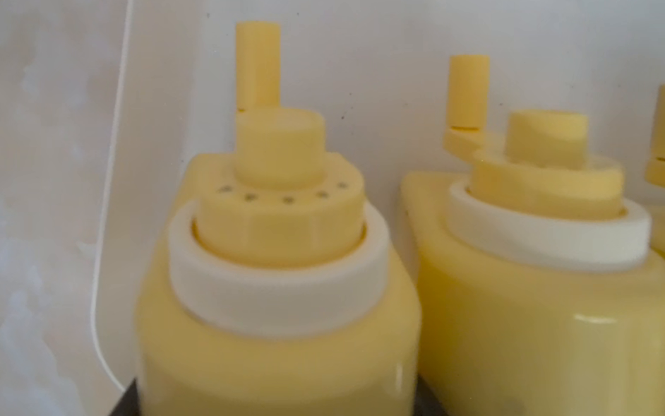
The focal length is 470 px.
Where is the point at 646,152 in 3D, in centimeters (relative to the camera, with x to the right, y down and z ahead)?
(9.8, -1.8, 16.1)

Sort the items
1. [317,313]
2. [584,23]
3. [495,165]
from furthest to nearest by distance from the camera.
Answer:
[584,23] → [495,165] → [317,313]

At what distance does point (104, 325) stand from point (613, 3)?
0.180m

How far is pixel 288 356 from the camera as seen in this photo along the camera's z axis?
0.225ft

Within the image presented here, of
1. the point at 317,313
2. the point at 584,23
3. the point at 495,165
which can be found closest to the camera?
the point at 317,313

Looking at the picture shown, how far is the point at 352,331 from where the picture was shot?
0.072m

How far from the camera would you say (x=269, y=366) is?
0.067 m

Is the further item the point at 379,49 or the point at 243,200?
the point at 379,49

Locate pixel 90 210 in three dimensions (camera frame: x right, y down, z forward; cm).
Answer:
(-9.3, 0.1, 17.5)

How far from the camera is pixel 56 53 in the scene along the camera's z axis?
6.34 inches

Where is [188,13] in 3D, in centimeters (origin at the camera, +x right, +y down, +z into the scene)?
(-4.9, -6.1, 14.9)

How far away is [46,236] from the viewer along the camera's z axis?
6.99 inches

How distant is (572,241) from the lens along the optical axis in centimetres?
8.7

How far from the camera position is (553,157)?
90 mm

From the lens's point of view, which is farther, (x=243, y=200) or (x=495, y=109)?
(x=495, y=109)

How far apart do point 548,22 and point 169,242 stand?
137mm

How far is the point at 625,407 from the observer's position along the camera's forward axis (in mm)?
88

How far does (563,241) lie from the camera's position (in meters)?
0.087

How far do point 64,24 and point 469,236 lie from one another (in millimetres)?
155

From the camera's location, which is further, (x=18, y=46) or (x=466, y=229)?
(x=18, y=46)

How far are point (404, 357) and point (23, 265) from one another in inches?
6.66

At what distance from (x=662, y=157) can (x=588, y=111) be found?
0.024m

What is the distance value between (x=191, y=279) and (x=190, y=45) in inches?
4.24
